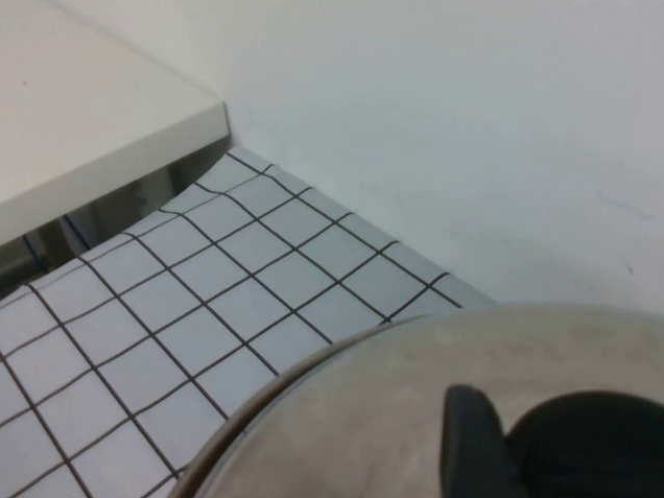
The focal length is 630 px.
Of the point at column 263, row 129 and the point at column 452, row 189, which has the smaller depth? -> The point at column 452, row 189 is closer to the camera.
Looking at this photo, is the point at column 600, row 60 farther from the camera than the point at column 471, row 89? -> no
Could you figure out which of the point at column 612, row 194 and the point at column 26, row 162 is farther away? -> The point at column 26, row 162 is the farther one.
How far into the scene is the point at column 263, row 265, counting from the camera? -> I'd estimate 47.3 centimeters.
